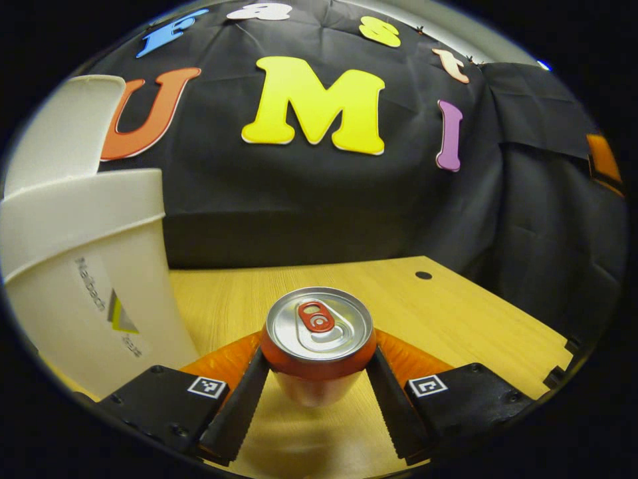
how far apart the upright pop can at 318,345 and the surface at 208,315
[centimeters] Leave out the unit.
34.1
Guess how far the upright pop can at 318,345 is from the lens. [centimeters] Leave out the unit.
9.8
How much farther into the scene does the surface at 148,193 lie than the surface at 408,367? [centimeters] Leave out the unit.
3.9
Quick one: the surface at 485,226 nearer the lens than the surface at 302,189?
No.
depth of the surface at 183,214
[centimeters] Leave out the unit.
41.1
